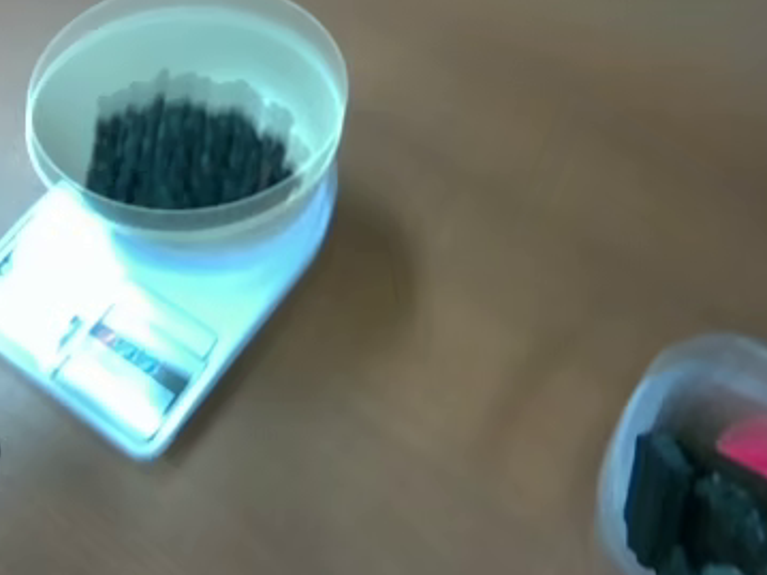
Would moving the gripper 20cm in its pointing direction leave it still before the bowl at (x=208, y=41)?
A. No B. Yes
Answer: B.
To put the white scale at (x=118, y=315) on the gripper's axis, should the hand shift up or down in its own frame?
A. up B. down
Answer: B.
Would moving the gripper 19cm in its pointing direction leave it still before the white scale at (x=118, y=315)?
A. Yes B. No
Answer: A.
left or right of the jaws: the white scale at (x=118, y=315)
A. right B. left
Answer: B.
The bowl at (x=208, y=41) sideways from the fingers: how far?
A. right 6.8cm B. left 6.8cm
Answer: B.
